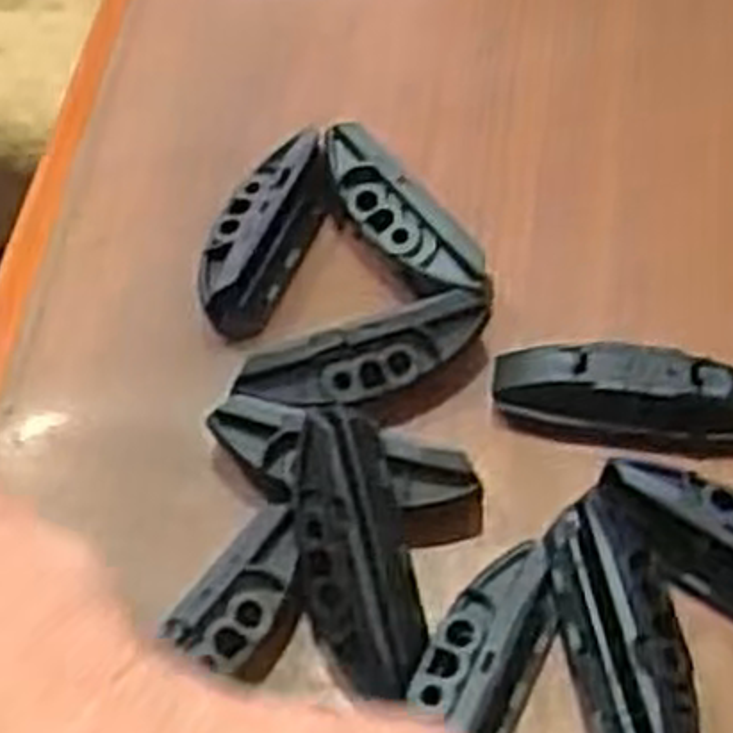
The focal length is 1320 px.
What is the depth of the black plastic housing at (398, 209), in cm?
38.6
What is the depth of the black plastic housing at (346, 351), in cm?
35.6
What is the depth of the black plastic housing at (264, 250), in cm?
38.7
